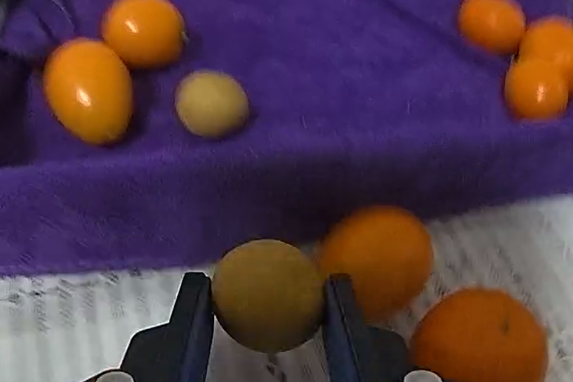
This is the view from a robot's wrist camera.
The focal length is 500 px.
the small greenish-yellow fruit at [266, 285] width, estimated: 25 millimeters
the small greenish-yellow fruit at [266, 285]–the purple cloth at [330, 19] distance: 189 millimeters
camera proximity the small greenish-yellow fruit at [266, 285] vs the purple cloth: the small greenish-yellow fruit
